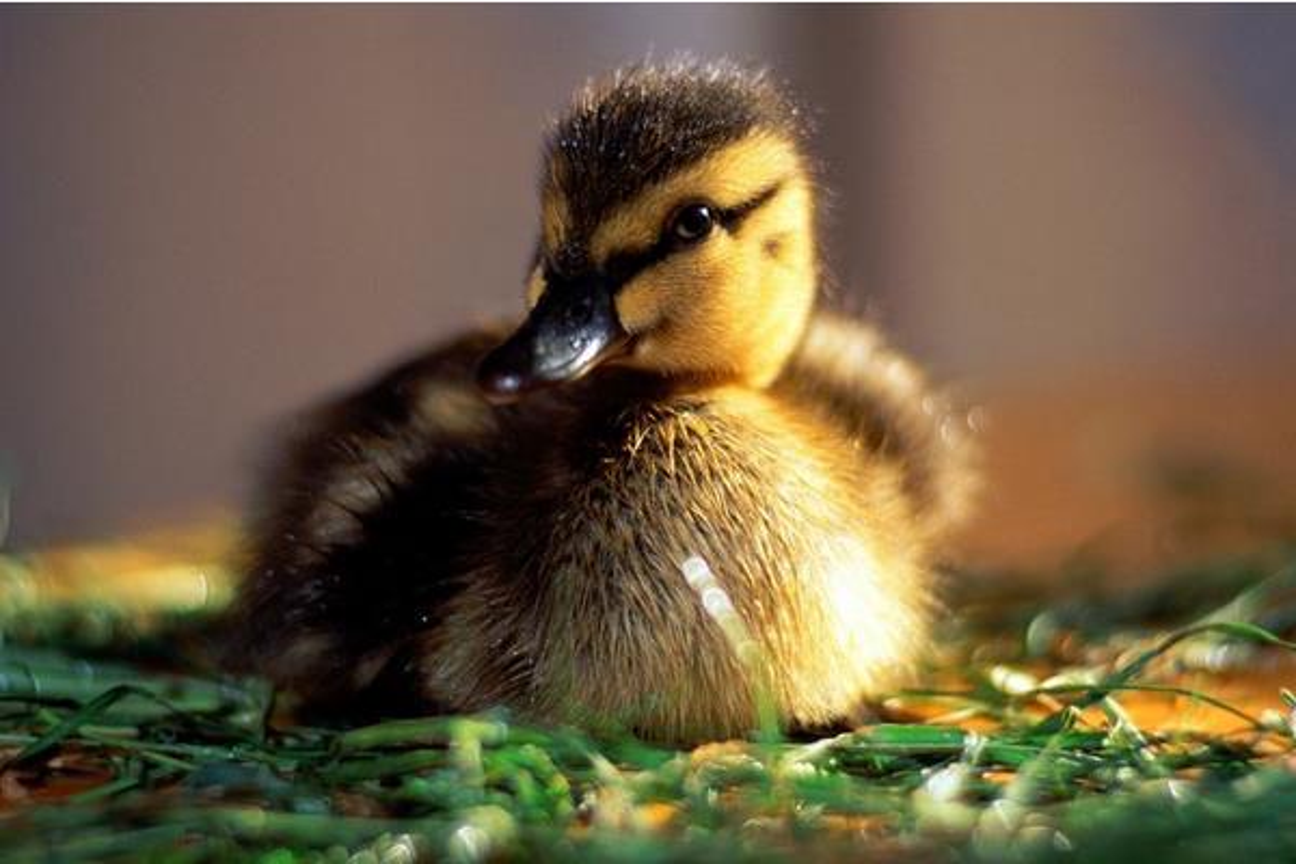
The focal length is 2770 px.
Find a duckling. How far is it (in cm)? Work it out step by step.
Location: (627, 463)
Opposite edges: (309, 703), (815, 294)
Size in pixels = √((815 − 309)² + (703 − 294)²) = 651 px
Actual size ≈ 6.9 cm
Depth = focal length × actual size ÷ size in pixels = 2770 × 6.9 ÷ 651 = 29.4 cm
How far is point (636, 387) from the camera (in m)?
0.306
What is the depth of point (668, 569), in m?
0.280
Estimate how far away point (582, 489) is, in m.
0.288
